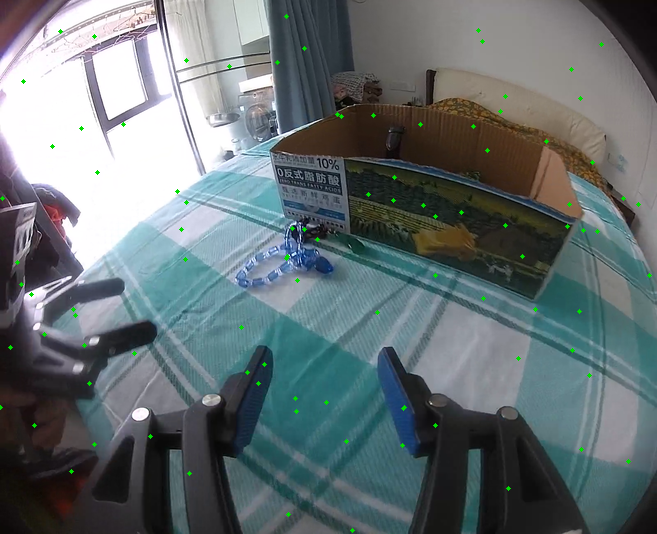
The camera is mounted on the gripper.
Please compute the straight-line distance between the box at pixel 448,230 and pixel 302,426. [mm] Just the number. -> 171
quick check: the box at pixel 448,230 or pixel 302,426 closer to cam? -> pixel 302,426
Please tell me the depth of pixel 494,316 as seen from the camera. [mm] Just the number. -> 162
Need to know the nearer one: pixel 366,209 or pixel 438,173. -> pixel 438,173
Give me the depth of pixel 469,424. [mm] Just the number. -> 64
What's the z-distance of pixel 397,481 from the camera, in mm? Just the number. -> 102
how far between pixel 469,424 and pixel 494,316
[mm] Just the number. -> 130
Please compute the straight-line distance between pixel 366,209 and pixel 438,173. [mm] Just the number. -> 75
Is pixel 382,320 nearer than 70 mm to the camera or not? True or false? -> false
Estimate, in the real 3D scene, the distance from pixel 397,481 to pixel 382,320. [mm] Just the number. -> 109
